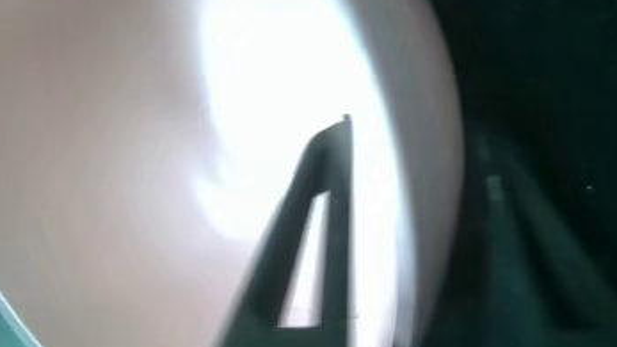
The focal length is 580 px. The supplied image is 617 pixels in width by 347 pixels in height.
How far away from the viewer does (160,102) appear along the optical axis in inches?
6.88

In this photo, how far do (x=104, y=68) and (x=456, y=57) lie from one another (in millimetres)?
101

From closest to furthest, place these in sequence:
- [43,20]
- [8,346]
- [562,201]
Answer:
[562,201]
[43,20]
[8,346]

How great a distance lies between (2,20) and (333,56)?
91mm

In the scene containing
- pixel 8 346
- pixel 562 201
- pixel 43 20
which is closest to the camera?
pixel 562 201

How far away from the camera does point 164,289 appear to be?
0.569ft

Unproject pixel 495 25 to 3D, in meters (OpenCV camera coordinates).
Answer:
(0.043, -0.034, 0.128)

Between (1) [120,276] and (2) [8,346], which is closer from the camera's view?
(1) [120,276]

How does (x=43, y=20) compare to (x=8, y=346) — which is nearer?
(x=43, y=20)

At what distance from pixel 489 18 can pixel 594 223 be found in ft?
0.175

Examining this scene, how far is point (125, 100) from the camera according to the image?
0.176 metres

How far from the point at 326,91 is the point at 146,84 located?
0.194 feet

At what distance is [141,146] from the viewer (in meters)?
0.179

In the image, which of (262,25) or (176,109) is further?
(176,109)

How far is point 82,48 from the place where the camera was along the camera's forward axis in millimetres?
169

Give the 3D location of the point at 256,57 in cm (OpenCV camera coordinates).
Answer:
(-1.3, -3.1, 15.5)

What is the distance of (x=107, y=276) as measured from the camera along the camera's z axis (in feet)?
0.570

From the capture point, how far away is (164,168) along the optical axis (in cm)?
17.9

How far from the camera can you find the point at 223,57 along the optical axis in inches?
6.35

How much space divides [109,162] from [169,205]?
2.2 cm

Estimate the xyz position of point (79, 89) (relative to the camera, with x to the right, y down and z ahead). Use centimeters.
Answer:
(-6.6, -2.4, 17.4)

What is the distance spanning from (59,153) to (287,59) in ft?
0.249

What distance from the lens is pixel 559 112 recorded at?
12.5 cm
